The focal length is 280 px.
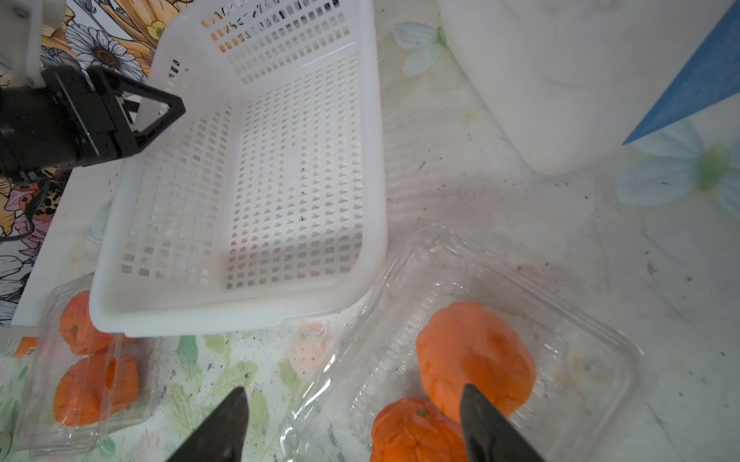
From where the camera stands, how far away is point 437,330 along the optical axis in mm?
178

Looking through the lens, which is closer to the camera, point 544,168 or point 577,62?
point 577,62

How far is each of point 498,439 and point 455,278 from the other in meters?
0.164

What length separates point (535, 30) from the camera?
13.4 cm

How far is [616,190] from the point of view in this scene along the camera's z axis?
8.39 inches

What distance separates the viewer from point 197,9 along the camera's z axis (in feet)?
1.059

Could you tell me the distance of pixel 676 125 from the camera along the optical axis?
0.212 meters

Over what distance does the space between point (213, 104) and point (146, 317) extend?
0.895ft

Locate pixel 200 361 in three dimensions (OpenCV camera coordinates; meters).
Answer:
(-0.188, 0.135, 0.296)

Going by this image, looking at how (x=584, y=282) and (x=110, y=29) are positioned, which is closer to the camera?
(x=584, y=282)

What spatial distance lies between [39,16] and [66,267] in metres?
0.432

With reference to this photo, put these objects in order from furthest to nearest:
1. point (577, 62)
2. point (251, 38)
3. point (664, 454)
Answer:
point (251, 38), point (664, 454), point (577, 62)

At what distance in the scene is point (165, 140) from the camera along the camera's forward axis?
29.2cm

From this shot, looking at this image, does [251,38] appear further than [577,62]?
Yes

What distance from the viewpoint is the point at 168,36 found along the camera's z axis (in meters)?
0.317

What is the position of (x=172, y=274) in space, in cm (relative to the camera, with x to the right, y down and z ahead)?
(-20.2, 4.2, 27.3)

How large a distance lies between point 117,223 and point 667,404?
0.418 m

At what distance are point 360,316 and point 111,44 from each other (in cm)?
67.0

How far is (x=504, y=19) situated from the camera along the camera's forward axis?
156mm

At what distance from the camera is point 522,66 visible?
0.531ft

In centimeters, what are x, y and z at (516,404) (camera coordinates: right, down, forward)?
(7.8, 8.7, 15.4)

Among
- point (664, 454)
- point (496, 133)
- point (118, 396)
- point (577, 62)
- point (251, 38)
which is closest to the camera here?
point (577, 62)

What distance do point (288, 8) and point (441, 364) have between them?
1.263 ft
